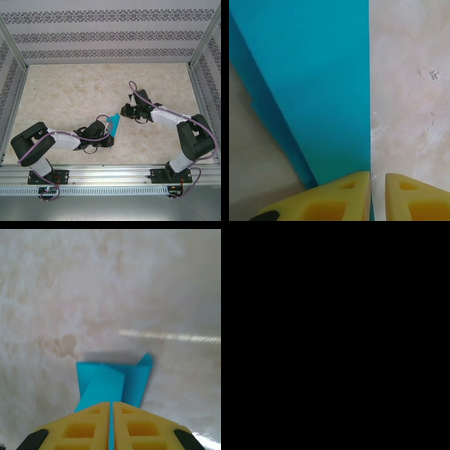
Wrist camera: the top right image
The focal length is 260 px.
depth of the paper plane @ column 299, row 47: 3.1 inches.
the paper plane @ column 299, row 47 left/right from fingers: 0.9 inches left.
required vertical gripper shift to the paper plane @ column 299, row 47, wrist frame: 1.9 inches up.
